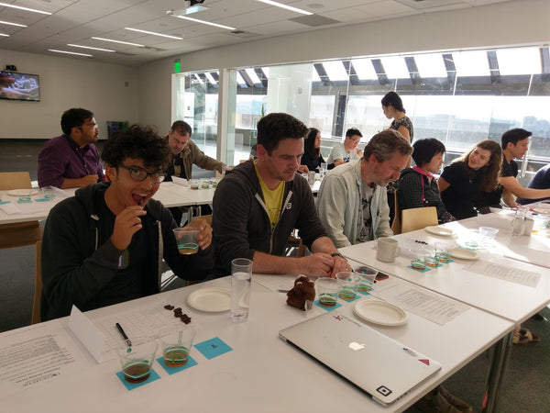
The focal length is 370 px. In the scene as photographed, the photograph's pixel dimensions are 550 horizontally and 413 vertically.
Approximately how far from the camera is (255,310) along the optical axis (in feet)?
4.50

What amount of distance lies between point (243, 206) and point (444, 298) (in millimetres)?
1014

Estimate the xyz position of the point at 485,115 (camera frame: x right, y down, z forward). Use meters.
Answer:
(3.20, -1.39, 5.61)

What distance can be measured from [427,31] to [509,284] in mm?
4951

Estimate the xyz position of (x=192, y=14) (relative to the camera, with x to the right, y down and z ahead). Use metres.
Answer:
(-1.46, -3.43, 6.59)

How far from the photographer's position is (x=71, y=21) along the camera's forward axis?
794 centimetres

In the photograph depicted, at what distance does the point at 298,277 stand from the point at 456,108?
5481mm

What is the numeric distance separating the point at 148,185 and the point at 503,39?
5.40 meters

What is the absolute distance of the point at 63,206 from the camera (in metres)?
1.40

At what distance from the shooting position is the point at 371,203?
2.57 metres

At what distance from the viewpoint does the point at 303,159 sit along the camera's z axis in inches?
218

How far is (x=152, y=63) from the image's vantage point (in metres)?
13.7

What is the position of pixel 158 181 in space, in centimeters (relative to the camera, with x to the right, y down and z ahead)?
(-46, -10, 145)

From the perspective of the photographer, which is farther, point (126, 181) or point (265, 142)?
point (265, 142)

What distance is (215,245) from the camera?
190 cm

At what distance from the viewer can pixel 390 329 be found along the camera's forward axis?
4.29 ft

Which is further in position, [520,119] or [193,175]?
[193,175]

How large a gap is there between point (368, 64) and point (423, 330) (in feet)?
20.6

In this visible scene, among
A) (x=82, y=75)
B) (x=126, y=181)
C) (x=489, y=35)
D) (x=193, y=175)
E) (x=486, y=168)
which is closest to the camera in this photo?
(x=126, y=181)

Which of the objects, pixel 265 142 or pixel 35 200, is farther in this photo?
pixel 35 200

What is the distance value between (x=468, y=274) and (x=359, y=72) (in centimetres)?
574

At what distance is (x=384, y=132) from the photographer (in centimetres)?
231

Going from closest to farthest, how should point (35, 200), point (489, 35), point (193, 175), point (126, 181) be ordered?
point (126, 181)
point (35, 200)
point (489, 35)
point (193, 175)
